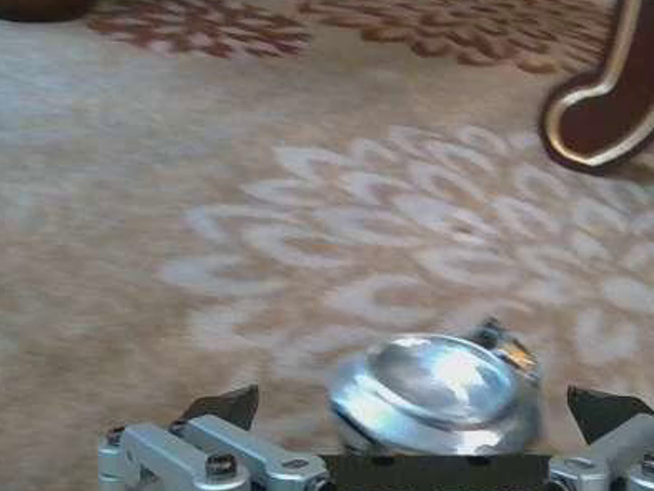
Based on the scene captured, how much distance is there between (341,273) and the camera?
1.039ft

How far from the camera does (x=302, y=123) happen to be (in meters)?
0.475

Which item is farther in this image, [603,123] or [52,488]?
[603,123]

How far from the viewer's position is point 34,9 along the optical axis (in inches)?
24.17

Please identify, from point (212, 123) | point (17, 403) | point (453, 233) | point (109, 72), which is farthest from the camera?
point (109, 72)

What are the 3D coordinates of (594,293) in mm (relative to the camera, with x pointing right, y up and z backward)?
(137, -25, -323)

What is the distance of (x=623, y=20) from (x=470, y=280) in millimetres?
222

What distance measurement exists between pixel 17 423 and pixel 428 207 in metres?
0.243

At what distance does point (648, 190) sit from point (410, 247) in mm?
208

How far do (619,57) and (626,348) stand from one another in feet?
0.733

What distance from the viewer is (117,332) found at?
0.875 ft

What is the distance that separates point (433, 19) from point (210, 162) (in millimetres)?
513

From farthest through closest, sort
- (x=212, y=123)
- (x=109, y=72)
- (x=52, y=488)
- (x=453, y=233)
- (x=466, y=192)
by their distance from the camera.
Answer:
(x=109, y=72) → (x=212, y=123) → (x=466, y=192) → (x=453, y=233) → (x=52, y=488)

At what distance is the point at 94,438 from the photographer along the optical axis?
221 millimetres

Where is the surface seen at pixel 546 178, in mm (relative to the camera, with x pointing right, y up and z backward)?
(152, 46, -439)

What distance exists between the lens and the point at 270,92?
523mm

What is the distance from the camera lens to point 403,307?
0.298 meters

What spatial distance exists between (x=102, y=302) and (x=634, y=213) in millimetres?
321

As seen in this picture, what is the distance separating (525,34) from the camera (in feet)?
2.661

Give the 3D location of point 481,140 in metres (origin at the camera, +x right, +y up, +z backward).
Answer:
(0.118, 0.079, -0.486)

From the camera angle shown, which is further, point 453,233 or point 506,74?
point 506,74

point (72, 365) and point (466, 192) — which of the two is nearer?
point (72, 365)

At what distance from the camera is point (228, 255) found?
322 millimetres
